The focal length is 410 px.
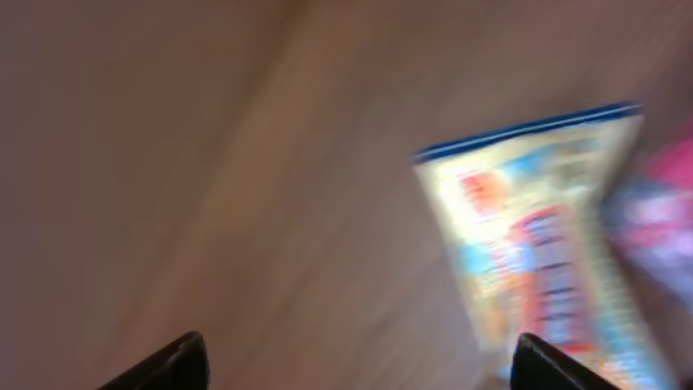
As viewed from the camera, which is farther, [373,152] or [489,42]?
[373,152]

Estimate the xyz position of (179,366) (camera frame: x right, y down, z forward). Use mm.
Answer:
(-33, 34, 81)

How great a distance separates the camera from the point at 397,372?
338 mm

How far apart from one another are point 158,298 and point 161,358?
470 millimetres

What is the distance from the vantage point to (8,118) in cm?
30.3

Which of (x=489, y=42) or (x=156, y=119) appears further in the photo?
(x=156, y=119)

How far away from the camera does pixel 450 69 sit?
1.085 feet

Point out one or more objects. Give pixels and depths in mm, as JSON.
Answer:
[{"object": "snack bag", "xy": [551, 243], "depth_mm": 265}]

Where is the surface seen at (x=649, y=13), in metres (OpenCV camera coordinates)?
(0.198, -0.119, 0.264)

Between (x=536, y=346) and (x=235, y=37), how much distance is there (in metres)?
0.385

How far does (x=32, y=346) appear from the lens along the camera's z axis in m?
0.451

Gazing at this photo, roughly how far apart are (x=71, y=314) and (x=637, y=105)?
57.1 centimetres

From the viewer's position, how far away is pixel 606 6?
27.7 centimetres

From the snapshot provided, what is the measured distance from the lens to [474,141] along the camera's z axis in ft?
1.002

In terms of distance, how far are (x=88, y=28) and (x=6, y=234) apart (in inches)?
7.62

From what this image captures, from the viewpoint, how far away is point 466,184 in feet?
0.973

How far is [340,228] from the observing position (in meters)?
0.374

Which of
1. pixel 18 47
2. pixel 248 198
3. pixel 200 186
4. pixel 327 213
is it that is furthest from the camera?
pixel 200 186
